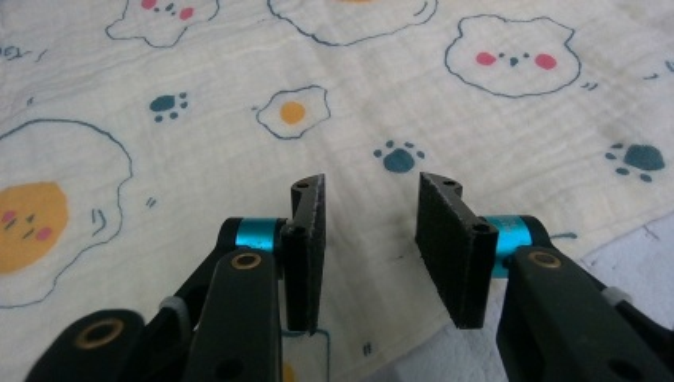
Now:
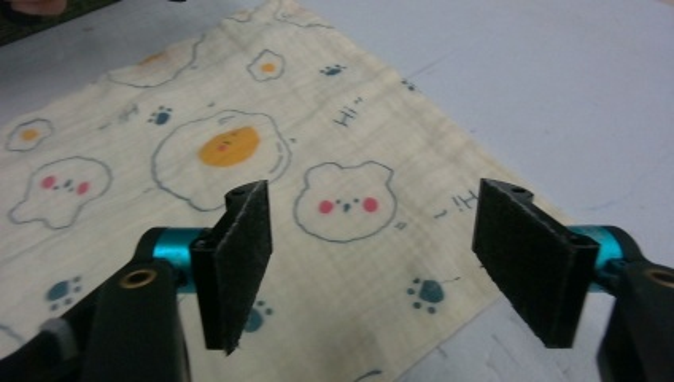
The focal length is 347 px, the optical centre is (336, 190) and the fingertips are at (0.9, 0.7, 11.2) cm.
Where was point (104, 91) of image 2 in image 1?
out of view
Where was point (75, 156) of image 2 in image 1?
out of view
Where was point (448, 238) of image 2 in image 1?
[664, 103]
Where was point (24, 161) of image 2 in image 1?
out of view
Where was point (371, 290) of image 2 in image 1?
[553, 149]
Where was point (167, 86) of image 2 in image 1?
out of view
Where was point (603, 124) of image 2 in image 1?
out of view
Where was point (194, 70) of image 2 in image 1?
out of view
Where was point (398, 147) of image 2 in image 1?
[578, 7]
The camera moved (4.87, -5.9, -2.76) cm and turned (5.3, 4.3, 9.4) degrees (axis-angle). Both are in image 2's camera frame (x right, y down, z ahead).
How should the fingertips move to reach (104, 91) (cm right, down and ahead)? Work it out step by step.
Match in image 1: out of view, so can't triangulate
Estimated depth ≈ 25.6 cm
Right of the camera ≈ -17.3 cm
Down from the camera ≈ -7.4 cm
From the fingertips = (right, down, depth) - fingertips = (-17.3, -7.4, 25.6) - (0.9, 0.7, 11.2) = (-18.2, -8.1, 14.4) cm
Is that point where the fingertips would close? no
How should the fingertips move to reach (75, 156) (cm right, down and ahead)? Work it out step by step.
Match in image 1: out of view, so can't triangulate
Estimated depth ≈ 22.1 cm
Right of the camera ≈ -16.8 cm
Down from the camera ≈ -2.2 cm
From the fingertips = (right, down, depth) - fingertips = (-16.8, -2.2, 22.1) - (0.9, 0.7, 11.2) = (-17.7, -2.9, 10.9) cm
Is that point where the fingertips would close? no
